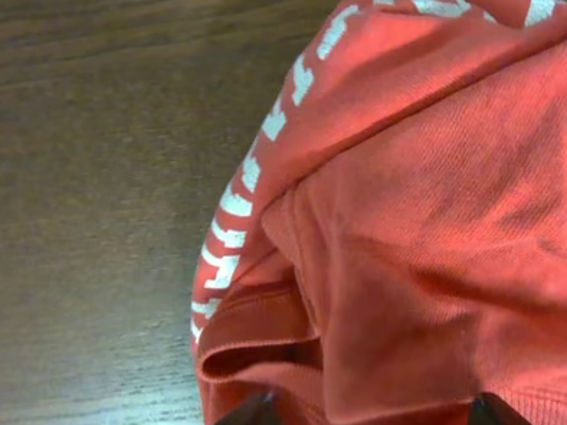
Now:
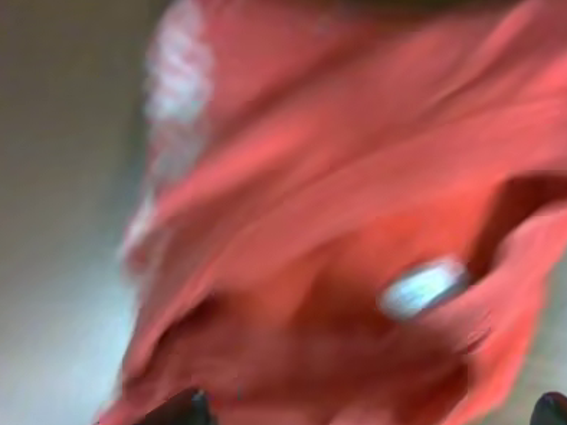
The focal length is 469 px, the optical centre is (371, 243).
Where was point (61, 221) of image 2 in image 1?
[108, 360]
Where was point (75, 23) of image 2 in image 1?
[158, 86]
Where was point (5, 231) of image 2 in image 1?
[13, 393]
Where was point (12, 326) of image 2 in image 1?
out of view
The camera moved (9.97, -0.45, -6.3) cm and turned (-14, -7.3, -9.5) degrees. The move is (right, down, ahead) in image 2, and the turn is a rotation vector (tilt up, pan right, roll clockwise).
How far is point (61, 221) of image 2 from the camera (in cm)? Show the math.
Same point in image 1: (108, 360)
Lens distortion: small
Without the rotation = (108, 360) rotated by (14, 7.3, 9.5) degrees = (181, 204)
Parallax in x = 181 - 61 = 120 px
Pixels from centre = 181 - 371 = -190 px
Depth = (focal length · move right - pixels from centre · move ahead) / parallax = (469 · 9.97 - (-190) · (-6.3)) / 120 = (4675.93 - 1197) / 120 = 3478.93 / 120 = 29.0 cm
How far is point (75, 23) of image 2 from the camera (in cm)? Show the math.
Same point in image 1: (158, 86)
Lens distortion: small
Without the rotation = (158, 86) rotated by (14, 7.3, 9.5) degrees = (245, -77)
Parallax in x = 245 - 75 = 170 px
Pixels from centre = 245 - 371 = -126 px
Depth = (focal length · move right - pixels from centre · move ahead) / parallax = (469 · 9.97 - (-126) · (-6.3)) / 170 = (4675.93 - 793.8) / 170 = 3882.13 / 170 = 22.8 cm
